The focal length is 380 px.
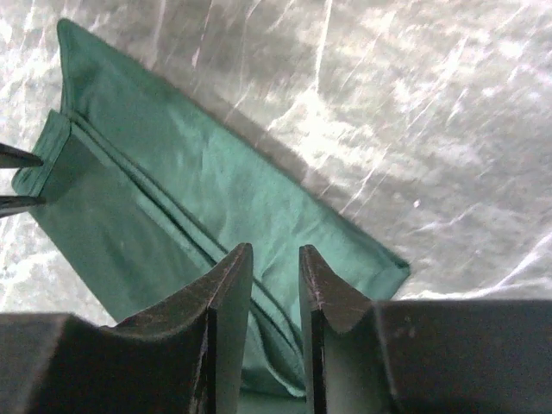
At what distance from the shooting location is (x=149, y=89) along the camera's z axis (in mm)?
231

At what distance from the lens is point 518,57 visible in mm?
153

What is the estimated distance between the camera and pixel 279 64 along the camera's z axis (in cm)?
20.0

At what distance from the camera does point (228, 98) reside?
0.705ft

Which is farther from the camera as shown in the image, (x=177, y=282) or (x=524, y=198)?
(x=177, y=282)

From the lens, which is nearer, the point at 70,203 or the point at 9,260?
the point at 70,203

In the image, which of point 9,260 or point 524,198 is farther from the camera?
point 9,260

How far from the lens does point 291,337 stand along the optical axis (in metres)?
0.206

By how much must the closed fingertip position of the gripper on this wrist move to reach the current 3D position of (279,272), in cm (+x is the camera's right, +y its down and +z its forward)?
(0.2, 1.8, 5.8)

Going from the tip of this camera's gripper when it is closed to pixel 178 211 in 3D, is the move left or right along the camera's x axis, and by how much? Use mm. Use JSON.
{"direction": "left", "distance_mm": 59}

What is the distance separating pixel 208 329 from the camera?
78mm

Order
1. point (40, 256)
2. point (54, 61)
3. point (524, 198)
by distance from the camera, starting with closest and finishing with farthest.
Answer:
point (524, 198), point (54, 61), point (40, 256)

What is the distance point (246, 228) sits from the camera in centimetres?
21.4

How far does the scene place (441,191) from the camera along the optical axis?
171 millimetres

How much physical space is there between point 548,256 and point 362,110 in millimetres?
105

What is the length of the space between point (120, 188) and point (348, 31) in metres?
0.169

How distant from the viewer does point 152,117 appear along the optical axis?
0.765ft

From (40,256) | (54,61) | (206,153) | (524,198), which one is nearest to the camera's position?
(524,198)

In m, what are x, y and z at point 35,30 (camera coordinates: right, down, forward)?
(-0.178, -0.131, 0.280)

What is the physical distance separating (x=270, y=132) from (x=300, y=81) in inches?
1.23

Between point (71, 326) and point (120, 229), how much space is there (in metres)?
0.230

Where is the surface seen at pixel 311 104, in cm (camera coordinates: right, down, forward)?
(1.9, -5.3, 19.4)

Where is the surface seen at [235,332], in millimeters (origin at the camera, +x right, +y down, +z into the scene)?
(-12, 37, 111)

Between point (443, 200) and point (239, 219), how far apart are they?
10.9 centimetres

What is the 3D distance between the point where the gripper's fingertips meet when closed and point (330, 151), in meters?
0.069

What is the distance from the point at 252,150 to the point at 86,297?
0.174 meters

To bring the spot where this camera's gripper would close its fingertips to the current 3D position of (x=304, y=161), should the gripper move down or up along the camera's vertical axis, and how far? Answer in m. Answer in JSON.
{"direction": "up", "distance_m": 0.042}
